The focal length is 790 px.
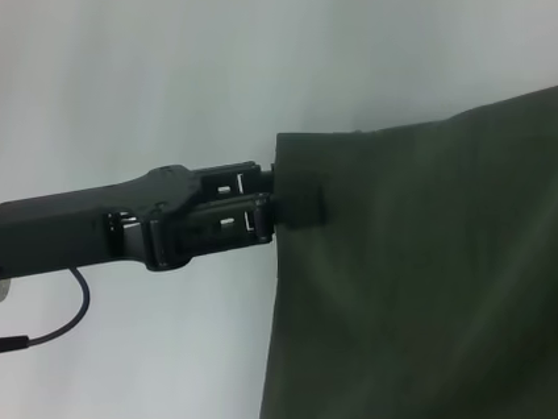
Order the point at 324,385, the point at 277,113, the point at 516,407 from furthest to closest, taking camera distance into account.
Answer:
the point at 277,113
the point at 324,385
the point at 516,407

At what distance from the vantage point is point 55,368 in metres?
0.582

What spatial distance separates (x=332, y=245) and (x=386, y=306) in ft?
0.141

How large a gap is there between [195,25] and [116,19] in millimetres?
114

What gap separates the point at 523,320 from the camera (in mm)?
315

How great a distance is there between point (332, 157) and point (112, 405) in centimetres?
24.1

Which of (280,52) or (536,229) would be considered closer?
(536,229)

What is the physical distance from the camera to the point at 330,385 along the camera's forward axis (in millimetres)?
376

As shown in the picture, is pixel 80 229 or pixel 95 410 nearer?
pixel 80 229

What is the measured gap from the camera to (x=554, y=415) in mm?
308

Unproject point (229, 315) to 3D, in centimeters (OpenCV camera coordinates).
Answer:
(-2.8, 6.1, 45.4)

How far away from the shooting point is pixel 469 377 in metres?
0.326

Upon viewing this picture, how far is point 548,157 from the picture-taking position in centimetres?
32.9

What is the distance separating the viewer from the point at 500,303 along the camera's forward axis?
322 millimetres

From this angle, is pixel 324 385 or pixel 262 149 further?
pixel 262 149

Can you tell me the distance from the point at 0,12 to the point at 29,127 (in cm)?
16.8

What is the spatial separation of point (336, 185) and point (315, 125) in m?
0.056

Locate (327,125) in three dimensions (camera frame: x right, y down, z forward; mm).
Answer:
(26, -45, 426)

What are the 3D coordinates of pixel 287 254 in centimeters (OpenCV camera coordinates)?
(0.4, 2.4, 41.2)

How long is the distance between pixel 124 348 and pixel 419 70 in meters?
0.268

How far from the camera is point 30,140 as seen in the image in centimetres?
69.3

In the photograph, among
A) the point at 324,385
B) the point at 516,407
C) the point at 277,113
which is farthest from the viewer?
the point at 277,113

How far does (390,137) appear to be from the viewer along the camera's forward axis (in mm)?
385
